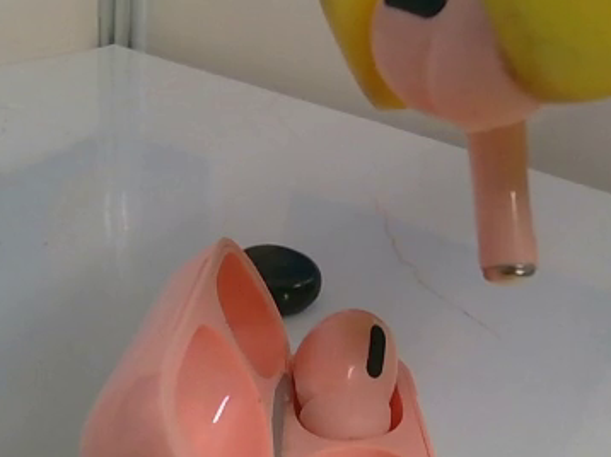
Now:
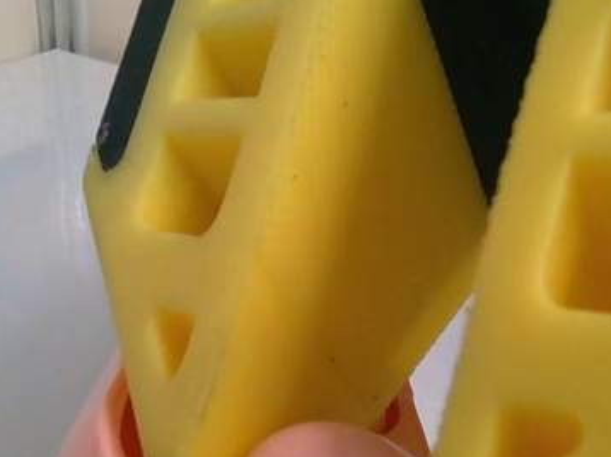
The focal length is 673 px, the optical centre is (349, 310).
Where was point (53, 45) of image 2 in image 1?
[112, 40]
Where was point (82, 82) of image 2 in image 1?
[138, 76]
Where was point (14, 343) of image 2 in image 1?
[76, 321]
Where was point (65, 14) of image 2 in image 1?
[126, 11]
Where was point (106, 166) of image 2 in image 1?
moved
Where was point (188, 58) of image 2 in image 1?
out of view
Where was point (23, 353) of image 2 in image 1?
[85, 332]
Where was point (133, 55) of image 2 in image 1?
moved
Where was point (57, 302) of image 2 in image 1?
[120, 283]
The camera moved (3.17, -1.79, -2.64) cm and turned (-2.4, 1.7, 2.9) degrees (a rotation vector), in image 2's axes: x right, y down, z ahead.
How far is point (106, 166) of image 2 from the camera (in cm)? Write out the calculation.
In image 1: it moved, so can't triangulate
Depth ~ 6.8 cm
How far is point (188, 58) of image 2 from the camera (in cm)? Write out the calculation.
In image 1: out of view, so can't triangulate
Depth ~ 6.6 cm
